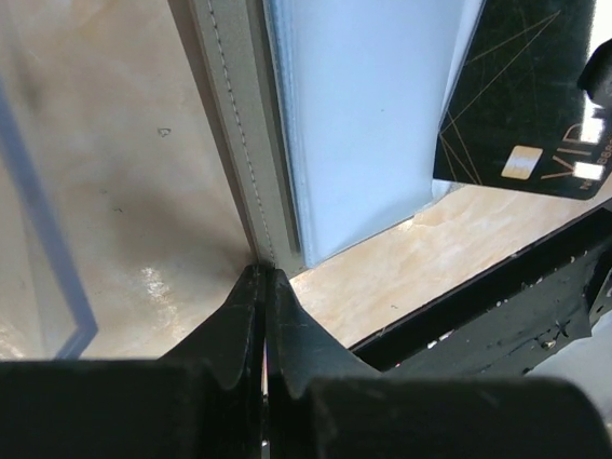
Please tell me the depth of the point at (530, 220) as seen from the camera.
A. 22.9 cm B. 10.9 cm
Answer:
A.
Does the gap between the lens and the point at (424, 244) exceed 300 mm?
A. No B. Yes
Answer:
A.
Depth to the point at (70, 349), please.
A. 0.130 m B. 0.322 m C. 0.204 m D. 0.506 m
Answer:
A.
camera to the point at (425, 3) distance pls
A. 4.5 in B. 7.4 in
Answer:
A.
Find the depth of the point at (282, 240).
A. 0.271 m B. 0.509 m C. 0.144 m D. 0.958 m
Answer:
C.
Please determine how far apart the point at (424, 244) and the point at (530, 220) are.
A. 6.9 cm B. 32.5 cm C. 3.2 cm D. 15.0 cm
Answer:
A.
